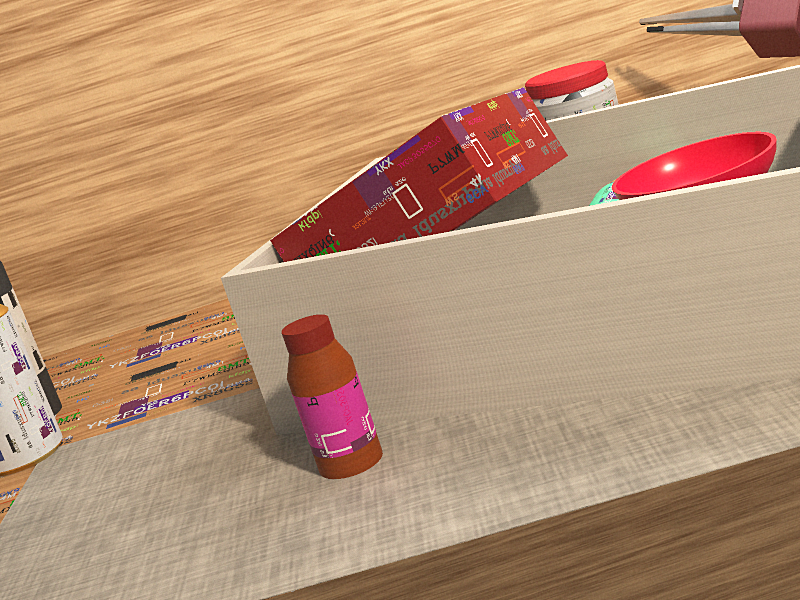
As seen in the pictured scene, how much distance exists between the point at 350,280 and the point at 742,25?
1.923 feet

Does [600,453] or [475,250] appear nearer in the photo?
[600,453]

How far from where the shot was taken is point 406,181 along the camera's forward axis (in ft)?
2.37

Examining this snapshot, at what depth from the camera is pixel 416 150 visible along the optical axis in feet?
2.34

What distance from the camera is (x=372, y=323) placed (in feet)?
2.31

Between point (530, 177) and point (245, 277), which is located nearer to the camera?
point (245, 277)

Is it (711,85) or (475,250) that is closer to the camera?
(475,250)

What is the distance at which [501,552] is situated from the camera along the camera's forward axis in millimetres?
1407

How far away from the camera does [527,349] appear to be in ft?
2.21

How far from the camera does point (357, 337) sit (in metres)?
0.71

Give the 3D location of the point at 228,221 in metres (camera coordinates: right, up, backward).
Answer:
(-0.196, 0.090, -1.245)

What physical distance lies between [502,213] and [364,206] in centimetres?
24.7

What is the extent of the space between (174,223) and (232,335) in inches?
10.39

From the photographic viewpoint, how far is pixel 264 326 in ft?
2.40

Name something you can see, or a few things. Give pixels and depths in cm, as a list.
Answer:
- bowl (699, 165): 74.2 cm
- box (432, 180): 71.6 cm

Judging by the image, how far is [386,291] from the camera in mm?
691

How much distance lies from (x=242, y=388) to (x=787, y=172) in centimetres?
46.7

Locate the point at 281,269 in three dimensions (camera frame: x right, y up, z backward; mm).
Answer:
(-77, 20, -711)
